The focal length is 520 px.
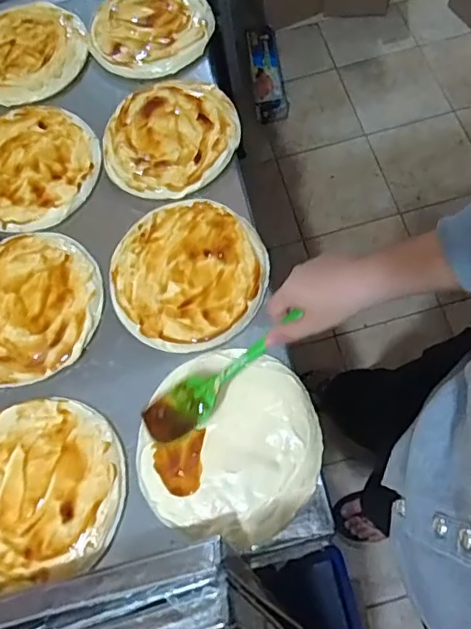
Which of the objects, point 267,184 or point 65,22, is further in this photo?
point 267,184

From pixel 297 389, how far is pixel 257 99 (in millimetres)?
1250

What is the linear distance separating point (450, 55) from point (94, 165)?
1485mm

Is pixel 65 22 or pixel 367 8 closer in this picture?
pixel 65 22

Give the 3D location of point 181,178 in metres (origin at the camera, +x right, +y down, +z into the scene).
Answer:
(-0.073, -0.198, 0.717)

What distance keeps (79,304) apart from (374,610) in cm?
100.2

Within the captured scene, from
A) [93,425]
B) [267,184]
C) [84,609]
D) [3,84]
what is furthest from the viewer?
[267,184]

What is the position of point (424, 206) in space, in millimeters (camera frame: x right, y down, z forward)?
(572, -337, 1509)

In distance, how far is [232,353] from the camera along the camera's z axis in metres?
0.634

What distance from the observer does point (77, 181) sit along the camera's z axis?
2.421 ft

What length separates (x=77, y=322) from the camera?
67.0 cm

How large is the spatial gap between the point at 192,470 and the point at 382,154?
130.8 cm

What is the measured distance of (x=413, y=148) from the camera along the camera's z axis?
5.190 feet

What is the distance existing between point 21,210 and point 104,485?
38.6 cm

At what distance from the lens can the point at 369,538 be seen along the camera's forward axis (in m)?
1.264

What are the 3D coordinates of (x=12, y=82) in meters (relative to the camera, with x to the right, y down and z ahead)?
(-0.352, -0.375, 0.808)

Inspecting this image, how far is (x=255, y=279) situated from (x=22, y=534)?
14.51 inches

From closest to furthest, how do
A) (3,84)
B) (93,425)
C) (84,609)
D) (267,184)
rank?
1. (84,609)
2. (93,425)
3. (3,84)
4. (267,184)

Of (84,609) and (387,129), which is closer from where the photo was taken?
(84,609)

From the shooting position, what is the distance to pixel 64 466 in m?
0.617

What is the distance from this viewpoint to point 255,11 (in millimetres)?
1673

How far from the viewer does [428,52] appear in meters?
1.661

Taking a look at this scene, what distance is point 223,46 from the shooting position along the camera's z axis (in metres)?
1.465
